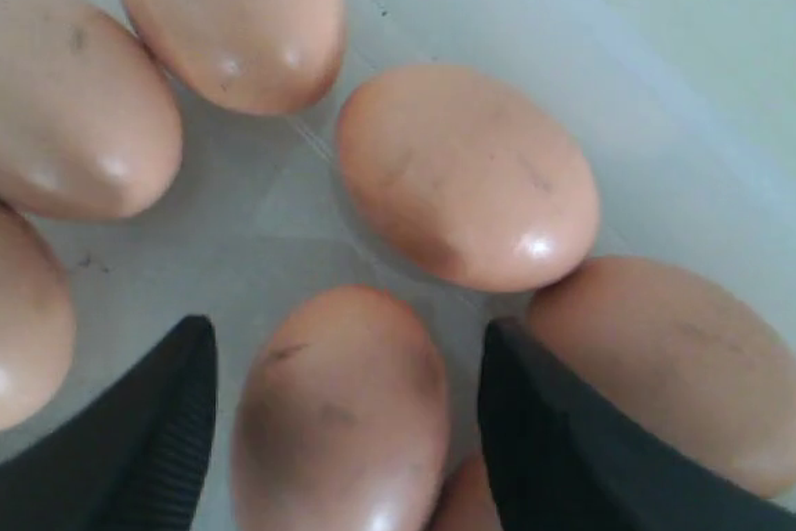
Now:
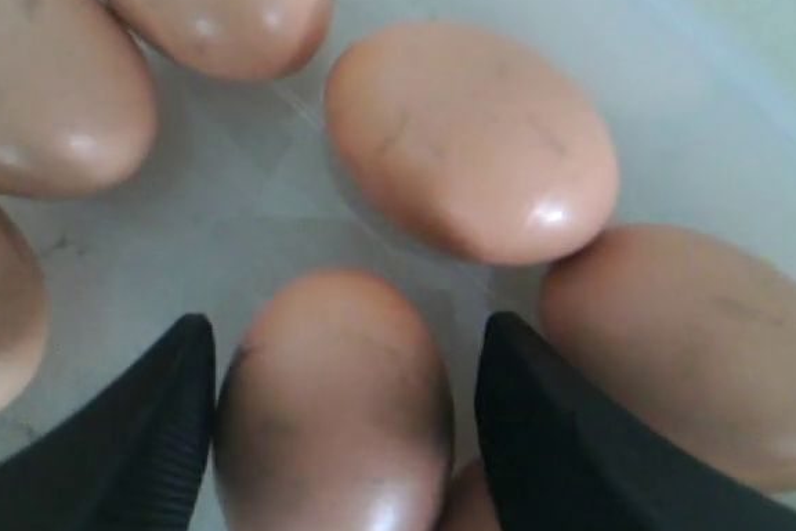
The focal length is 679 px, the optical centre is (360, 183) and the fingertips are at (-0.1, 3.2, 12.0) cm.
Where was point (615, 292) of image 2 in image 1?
[593, 315]
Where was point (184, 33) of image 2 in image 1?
[211, 71]
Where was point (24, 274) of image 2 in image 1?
[55, 290]
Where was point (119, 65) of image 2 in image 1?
[152, 100]
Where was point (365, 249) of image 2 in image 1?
[368, 273]
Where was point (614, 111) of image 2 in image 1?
[595, 154]
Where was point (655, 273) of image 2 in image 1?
[628, 300]
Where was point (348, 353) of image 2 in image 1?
[360, 361]
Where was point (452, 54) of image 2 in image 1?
[453, 97]
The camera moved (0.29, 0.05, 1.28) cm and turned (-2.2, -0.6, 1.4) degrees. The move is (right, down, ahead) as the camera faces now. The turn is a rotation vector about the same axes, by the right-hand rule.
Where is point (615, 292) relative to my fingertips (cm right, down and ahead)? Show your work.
Match in image 1: (593, 315)
Lens distortion: small, but the shift is too small to rely on once the turn is undone
Depth ≈ 12.0 cm
Right of the camera = (x - centre x) * depth / focal length = (615 - 360) * 12.0 / 679 = 4.5 cm
Down from the camera = (y - centre y) * depth / focal length = (292 - 183) * 12.0 / 679 = 1.9 cm
From the fingertips = (right, down, depth) - fingertips = (4.5, 1.9, 12.0) - (-0.1, 3.2, 12.0) = (4.6, -1.3, 0.0) cm
Would closing now pinch that exact spot? maybe
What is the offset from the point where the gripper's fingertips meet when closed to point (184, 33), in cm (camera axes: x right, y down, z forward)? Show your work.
Match in image 1: (211, 71)
Lens distortion: small
Corrected for the turn = (211, 71) rotated by (2.2, 0.6, -1.4) degrees = (214, 48)
Parallax in x = 214 - 184 = 30 px
Pixels from centre = 214 - 360 = -146 px
Depth = (focal length * move right - pixels from centre * move ahead) / parallax = (679 * 0.29 - (-146) * 1.28) / 30 = (196.91 - (-186.88)) / 30 = 383.79 / 30 = 12.8 cm
Right of the camera = (x - centre x) * depth / focal length = (184 - 360) * 12.8 / 679 = -3.3 cm
Down from the camera = (y - centre y) * depth / focal length = (33 - 183) * 12.8 / 679 = -2.8 cm
From the fingertips = (right, down, depth) - fingertips = (-3.3, -2.8, 12.8) - (-0.1, 3.2, 12.0) = (-3.2, -6.0, 0.8) cm
Would closing now pinch that exact spot? no
